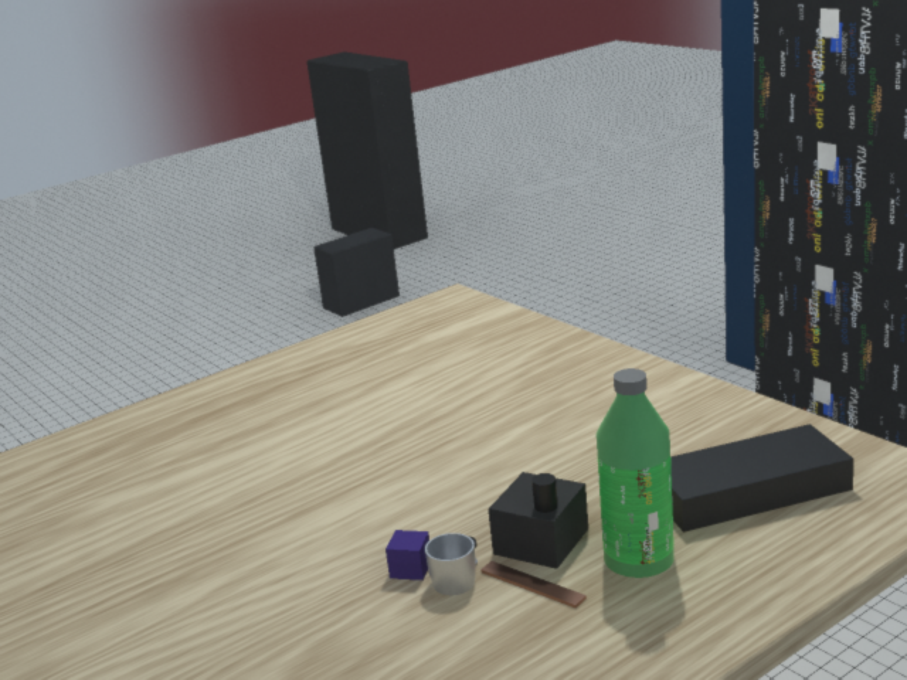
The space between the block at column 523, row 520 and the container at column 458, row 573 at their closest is 0.034 m.
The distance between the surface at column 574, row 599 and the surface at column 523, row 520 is 0.095 m.
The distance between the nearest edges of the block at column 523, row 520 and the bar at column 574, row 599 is 0.015 m.
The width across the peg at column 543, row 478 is 0.023 m.
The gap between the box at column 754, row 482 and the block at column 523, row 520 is 0.083 m.
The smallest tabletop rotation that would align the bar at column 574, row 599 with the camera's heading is 48°.
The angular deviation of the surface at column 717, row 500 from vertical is 0°.
